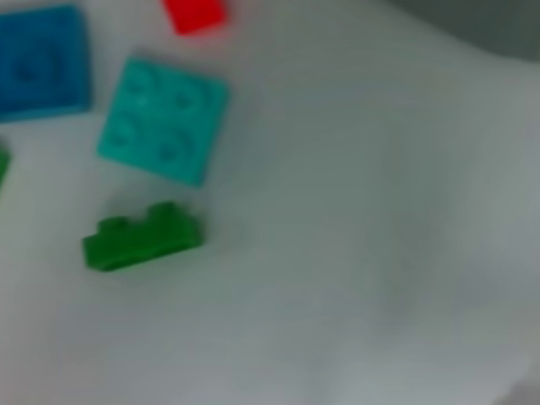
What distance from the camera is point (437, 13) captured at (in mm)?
230

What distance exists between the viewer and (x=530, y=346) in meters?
0.236

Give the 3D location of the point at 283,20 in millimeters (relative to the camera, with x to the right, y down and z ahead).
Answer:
(4, -56, 258)

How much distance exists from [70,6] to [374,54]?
9.4cm

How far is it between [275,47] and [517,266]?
0.097 metres

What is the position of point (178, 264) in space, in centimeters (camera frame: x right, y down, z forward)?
(-2.8, 1.9, 25.5)

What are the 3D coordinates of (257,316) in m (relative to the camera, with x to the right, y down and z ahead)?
(-0.004, 0.034, 0.249)

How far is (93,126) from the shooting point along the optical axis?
0.265m

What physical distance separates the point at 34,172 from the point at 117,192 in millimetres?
28

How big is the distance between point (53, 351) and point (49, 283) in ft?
0.068

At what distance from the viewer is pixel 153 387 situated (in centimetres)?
25.2

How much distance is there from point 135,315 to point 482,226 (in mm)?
106

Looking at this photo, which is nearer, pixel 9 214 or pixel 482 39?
pixel 482 39

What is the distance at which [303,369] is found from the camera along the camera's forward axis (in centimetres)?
24.6

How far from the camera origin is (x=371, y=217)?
247 mm

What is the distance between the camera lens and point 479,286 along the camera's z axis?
0.240m

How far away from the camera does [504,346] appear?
237 millimetres

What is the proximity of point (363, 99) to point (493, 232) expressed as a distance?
2.16 inches

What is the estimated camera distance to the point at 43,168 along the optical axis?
0.266 m
